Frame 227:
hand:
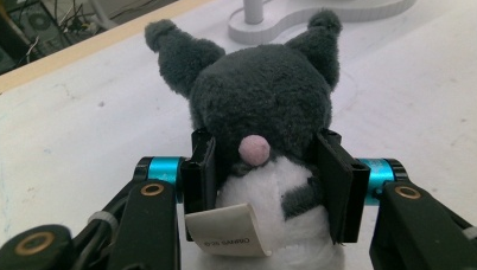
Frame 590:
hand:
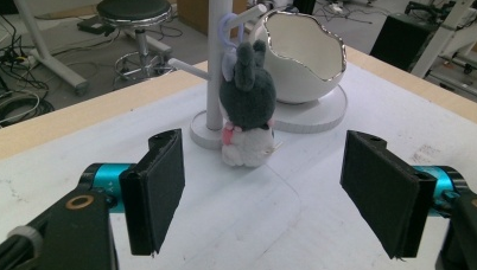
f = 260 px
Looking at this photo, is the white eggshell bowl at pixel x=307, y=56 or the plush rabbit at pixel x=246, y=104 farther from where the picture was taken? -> white eggshell bowl
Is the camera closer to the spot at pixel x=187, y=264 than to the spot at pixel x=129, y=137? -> Yep
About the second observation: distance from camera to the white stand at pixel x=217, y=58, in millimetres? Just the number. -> 238
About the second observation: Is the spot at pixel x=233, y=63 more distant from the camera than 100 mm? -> Yep
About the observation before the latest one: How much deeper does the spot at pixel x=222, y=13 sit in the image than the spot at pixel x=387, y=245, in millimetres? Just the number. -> 249
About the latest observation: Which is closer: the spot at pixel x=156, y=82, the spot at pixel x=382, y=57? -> spot at pixel x=156, y=82
